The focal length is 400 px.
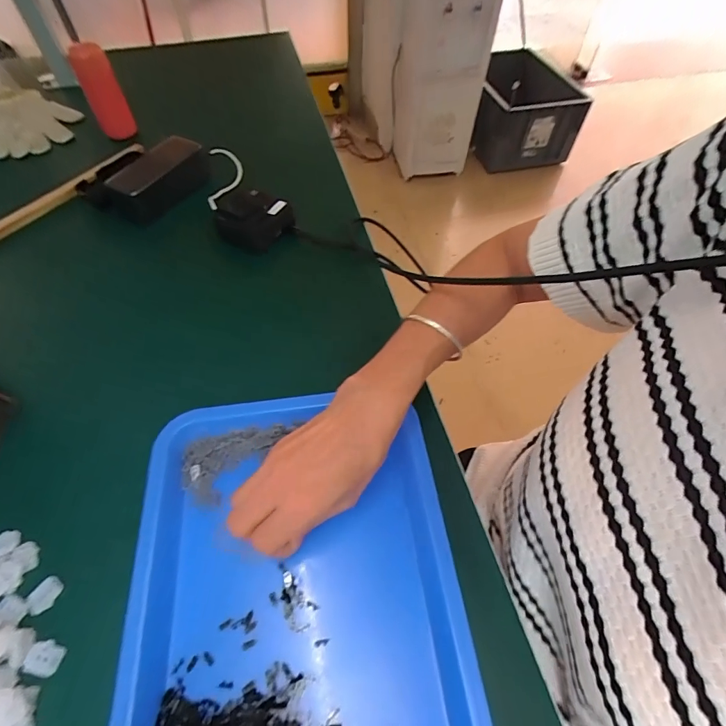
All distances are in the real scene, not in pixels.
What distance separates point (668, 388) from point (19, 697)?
17.23 inches

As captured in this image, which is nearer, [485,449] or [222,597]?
[222,597]

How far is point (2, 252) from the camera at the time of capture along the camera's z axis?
0.488 m

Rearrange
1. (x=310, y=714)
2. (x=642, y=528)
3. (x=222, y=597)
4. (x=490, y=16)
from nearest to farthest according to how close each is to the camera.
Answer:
1. (x=642, y=528)
2. (x=310, y=714)
3. (x=222, y=597)
4. (x=490, y=16)

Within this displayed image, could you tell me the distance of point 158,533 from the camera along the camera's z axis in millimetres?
308

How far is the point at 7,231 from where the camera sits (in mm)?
488

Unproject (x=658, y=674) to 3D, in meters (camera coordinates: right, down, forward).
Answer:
(0.137, 0.145, 0.194)

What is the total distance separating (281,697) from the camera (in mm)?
266

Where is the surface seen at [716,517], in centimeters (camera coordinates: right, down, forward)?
(15.9, 6.9, 18.7)

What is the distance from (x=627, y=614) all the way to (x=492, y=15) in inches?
62.83

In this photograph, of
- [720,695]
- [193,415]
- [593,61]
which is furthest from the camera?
[593,61]

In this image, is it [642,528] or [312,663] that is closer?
[642,528]

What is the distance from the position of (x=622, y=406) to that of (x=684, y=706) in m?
0.137

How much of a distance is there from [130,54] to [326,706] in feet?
3.813

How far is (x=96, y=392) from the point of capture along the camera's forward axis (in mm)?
549

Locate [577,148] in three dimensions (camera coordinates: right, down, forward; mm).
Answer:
(916, -920, 1726)

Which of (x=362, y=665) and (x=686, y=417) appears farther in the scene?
(x=362, y=665)

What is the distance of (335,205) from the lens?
124.3cm

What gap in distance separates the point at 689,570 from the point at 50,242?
2.274 ft

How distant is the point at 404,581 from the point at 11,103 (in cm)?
91.6

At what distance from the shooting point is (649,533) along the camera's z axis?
208mm

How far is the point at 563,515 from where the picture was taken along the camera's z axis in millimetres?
250

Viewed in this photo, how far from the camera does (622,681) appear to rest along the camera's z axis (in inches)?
8.14
